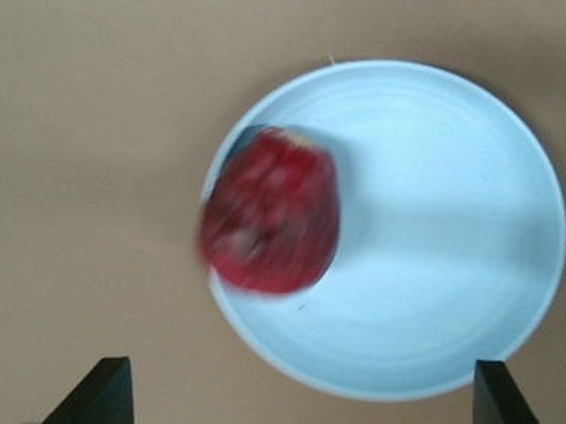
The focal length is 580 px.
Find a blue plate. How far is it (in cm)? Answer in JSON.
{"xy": [442, 279], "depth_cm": 33.8}
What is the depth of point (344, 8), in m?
0.308
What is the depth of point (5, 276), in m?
0.374
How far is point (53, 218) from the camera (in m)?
0.359
